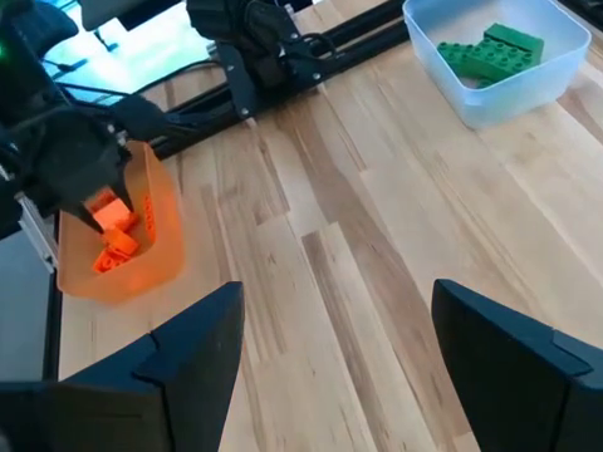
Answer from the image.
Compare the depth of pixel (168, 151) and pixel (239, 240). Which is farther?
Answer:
pixel (168, 151)
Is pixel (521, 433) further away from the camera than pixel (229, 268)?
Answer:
no
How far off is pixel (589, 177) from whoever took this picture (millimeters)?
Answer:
384mm
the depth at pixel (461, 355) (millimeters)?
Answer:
88mm
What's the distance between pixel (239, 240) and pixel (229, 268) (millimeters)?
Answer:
35mm
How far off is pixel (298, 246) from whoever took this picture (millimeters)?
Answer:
447mm
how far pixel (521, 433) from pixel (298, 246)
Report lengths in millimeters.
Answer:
381mm
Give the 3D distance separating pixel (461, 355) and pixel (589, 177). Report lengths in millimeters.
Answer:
388mm
